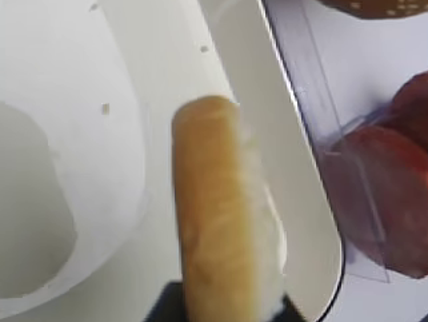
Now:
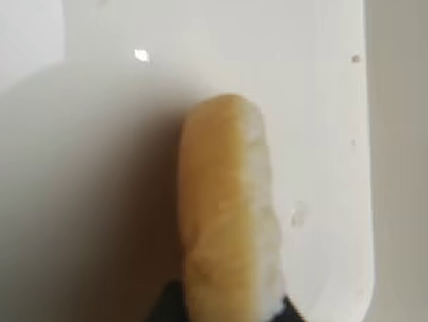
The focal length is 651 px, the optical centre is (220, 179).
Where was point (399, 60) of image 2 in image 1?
[237, 42]
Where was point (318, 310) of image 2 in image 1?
hidden
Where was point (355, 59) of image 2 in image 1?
[203, 48]
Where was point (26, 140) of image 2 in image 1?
out of view
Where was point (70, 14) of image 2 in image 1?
out of view
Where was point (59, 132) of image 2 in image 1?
out of view
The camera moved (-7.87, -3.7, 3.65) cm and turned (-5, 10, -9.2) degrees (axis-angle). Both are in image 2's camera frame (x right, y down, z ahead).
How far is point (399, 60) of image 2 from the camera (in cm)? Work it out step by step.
Same point in image 1: (237, 42)
Lens distortion: small
With the camera's turn undone = (237, 42) rotated by (5, -10, 9.2) degrees = (149, -24)
Shift in x = 149 − 399 = -250 px
Pixels from centre = 149 − 220 = -71 px
Depth = (focal length × move right − pixels from centre × move ahead) ÷ shift = (651 × (-7.87) − (-71) × 3.65) ÷ (-250) = (-5123.37 − (-259.15)) ÷ (-250) = -4864.22 ÷ (-250) = 19.5 cm
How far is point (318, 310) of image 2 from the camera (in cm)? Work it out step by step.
Same point in image 1: hidden, so can't triangulate
Depth ≈ 21.9 cm
